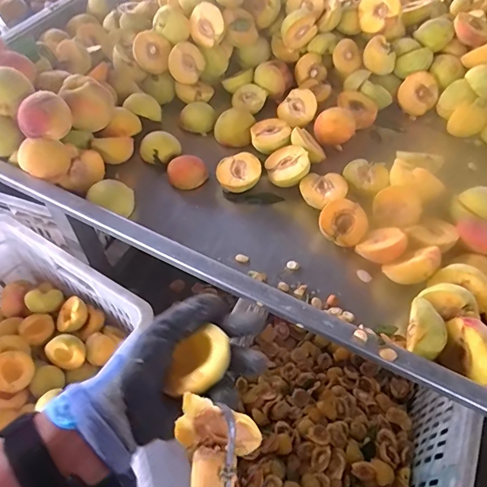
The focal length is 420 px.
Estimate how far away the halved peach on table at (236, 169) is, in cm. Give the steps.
Endpoints: (215, 172), (261, 172)
True size ≈ 6.4 cm
Size in pixels = 261 − 215 = 46 px
Distance from the camera = focal length × true size ÷ size in pixels = 420 × 6.4 ÷ 46 = 58.4 cm
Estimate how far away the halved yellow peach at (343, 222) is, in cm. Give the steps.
Endpoints: (318, 222), (368, 222)
True size ≈ 6.4 cm
Size in pixels = 368 − 318 = 50 px
Distance from the camera = focal length × true size ÷ size in pixels = 420 × 6.4 ÷ 50 = 53.8 cm
